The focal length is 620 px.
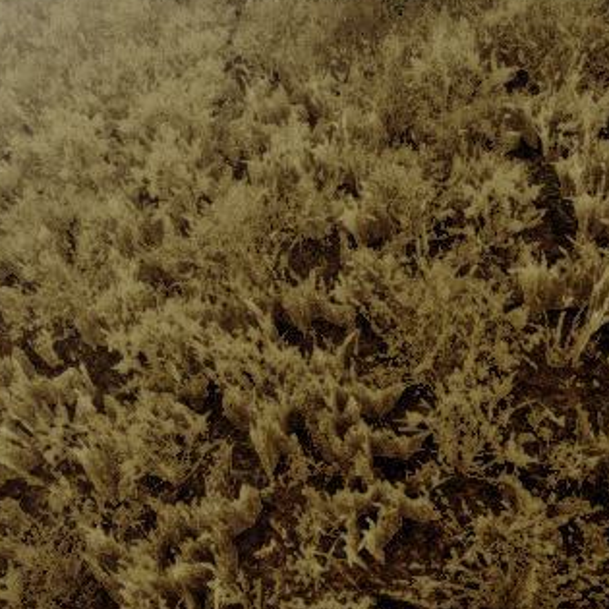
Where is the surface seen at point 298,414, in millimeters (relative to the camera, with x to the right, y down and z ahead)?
(-50, 519, 3013)

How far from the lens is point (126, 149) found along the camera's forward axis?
4420mm

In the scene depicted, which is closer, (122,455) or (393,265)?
(122,455)

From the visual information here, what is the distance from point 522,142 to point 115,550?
3457 mm

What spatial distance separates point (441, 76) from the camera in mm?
4092

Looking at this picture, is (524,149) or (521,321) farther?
(524,149)

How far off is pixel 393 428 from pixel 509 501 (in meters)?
0.56

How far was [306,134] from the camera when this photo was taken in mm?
4280

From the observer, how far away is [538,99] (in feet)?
13.5

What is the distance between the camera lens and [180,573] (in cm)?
236

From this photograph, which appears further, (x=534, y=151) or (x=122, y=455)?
(x=534, y=151)

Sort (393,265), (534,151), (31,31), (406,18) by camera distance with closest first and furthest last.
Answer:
(393,265), (534,151), (406,18), (31,31)

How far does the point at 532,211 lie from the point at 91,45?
506cm

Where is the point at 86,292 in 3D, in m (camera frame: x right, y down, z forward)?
(-1.37, -0.07, 3.67)

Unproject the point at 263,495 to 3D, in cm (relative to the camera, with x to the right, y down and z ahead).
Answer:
(-21, 88, 291)

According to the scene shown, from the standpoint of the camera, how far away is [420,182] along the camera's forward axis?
3582mm

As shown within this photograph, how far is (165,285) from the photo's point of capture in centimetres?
393

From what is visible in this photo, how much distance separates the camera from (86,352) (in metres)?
3.65

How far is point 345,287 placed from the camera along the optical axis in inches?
134

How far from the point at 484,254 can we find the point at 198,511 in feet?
6.83

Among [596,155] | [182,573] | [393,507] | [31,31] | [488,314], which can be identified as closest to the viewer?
[182,573]

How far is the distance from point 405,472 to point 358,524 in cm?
34

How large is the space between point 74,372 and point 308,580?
1648 millimetres
